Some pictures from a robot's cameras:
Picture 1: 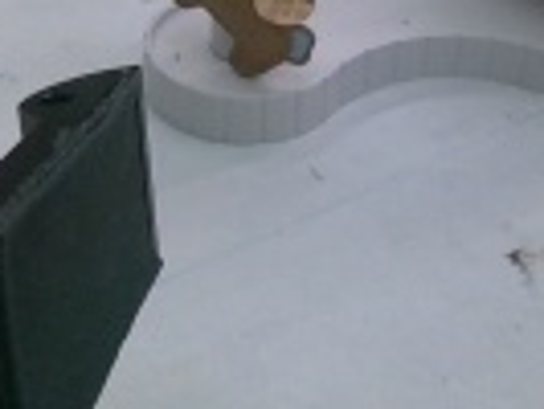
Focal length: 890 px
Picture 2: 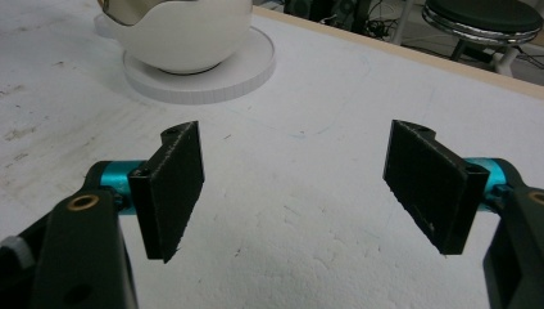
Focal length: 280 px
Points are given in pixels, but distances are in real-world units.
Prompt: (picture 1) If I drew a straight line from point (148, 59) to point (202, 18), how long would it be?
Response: My estimate is 2.6 cm.

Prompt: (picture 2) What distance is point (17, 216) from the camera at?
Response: Roughly 18.0 cm.

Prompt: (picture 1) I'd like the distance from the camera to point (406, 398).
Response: I'd estimate 19.3 cm.

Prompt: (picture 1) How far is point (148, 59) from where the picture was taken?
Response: Close to 25.6 cm.

